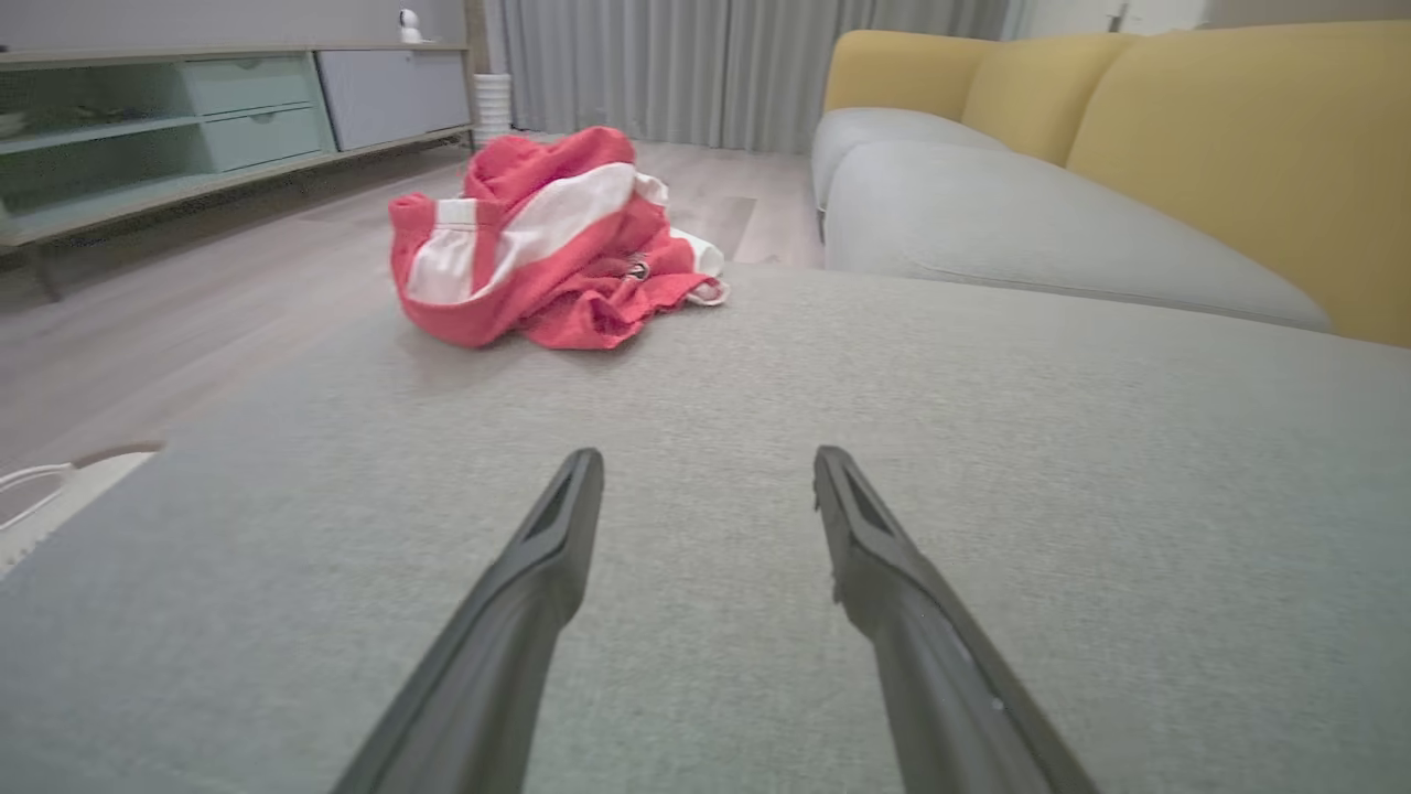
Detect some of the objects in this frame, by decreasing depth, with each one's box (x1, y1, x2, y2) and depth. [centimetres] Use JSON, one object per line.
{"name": "gray curtain", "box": [503, 0, 1006, 153], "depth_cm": 334.9}
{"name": "yellow and gray sofa", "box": [812, 22, 1411, 346], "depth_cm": 81.5}
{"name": "red and white cloth", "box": [389, 127, 729, 348], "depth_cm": 33.4}

